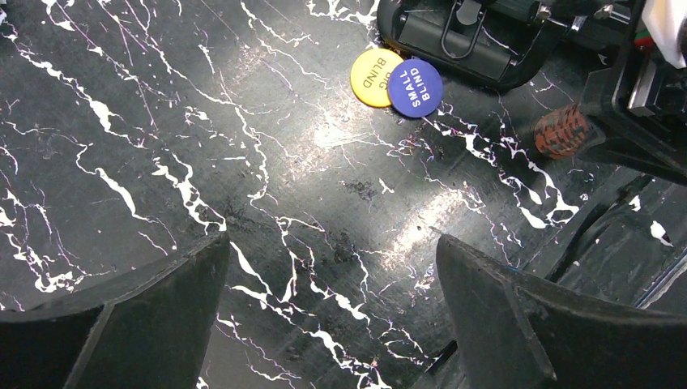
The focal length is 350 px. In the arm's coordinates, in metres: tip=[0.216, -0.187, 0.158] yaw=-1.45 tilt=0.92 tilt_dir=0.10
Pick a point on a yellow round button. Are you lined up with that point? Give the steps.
Yellow round button: at (375, 64)
Where the gripper would land if it went straight down: (329, 226)
Offset right in the image ≈ 0.038 m
Offset up in the image ≈ 0.134 m
Image right, in the arm's axes = (cos(yaw), sin(yaw)) = (cos(-1.45), sin(-1.45)) = (0.121, -0.993)
Image up, in the arm's axes = (-sin(yaw), cos(yaw)) = (0.993, 0.121)
Move = offset right × image right + offset up × image up = 0.038 × (0.121, -0.993) + 0.134 × (0.993, 0.121) = (0.138, -0.022) m
New position = tip + move = (0.216, -0.187) + (0.138, -0.022) = (0.354, -0.209) m
Distance to move = √(0.138² + (-0.022)²) = 0.140 m
Lined up (within 0.02 m)? 0.140 ≥ 0.02, so no
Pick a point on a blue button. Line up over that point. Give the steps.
Blue button: at (416, 85)
Where the gripper would land if it went straight down: (329, 226)
Offset right in the image ≈ 0.070 m
Offset up in the image ≈ 0.115 m
Image right, in the arm's axes = (cos(yaw), sin(yaw)) = (cos(-1.45), sin(-1.45)) = (0.121, -0.993)
Image up, in the arm's axes = (-sin(yaw), cos(yaw)) = (0.993, 0.121)
Move = offset right × image right + offset up × image up = 0.070 × (0.121, -0.993) + 0.115 × (0.993, 0.121) = (0.123, -0.056) m
New position = tip + move = (0.216, -0.187) + (0.123, -0.056) = (0.339, -0.243) m
Distance to move = √(0.123² + (-0.056)²) = 0.135 m
Lined up before moving (within 0.02 m)? 0.135 ≥ 0.02, so no
